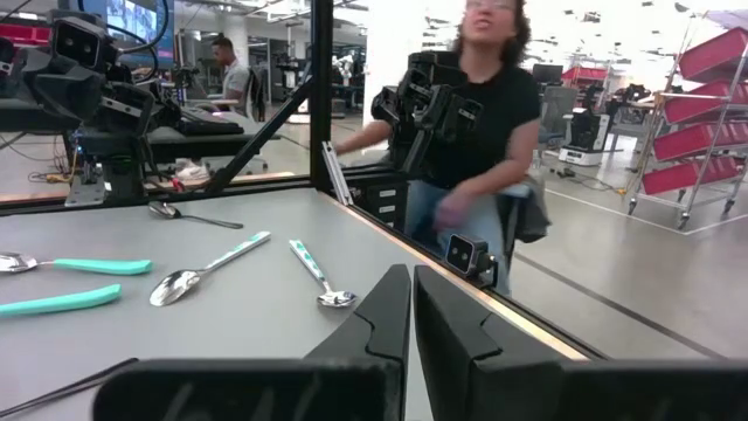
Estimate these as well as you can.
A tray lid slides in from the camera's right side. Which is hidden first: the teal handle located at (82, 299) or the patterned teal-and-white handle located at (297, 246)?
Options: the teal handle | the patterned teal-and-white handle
the patterned teal-and-white handle
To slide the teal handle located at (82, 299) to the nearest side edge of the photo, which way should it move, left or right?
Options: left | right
left
